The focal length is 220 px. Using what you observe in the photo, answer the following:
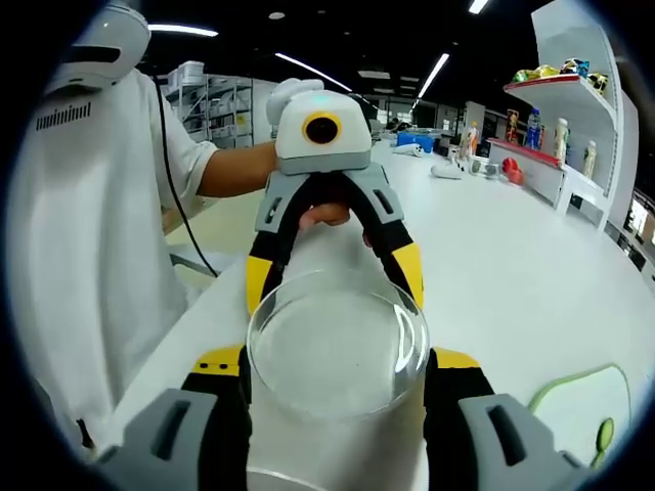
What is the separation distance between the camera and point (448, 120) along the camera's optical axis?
5083 mm

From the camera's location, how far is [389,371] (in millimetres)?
109

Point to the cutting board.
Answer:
(594, 409)

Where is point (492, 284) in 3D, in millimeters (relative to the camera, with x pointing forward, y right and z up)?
(174, 151, -38)

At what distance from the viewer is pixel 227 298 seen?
6.12 inches

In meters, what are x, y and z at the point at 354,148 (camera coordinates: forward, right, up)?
(0.156, 0.011, 0.076)

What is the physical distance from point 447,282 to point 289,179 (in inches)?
6.65

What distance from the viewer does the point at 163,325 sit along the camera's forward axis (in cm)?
19.1

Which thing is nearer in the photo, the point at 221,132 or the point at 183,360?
the point at 183,360

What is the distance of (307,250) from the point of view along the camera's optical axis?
0.218 m

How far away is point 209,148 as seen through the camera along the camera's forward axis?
27.8 cm

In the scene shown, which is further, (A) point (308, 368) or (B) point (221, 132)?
(B) point (221, 132)

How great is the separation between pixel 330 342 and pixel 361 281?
50 mm

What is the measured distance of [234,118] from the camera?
11.789ft

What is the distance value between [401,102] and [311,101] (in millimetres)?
7021

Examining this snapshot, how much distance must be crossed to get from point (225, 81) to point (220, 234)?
4.061m

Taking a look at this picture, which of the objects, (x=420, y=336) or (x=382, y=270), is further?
(x=382, y=270)

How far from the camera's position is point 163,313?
19.9 centimetres
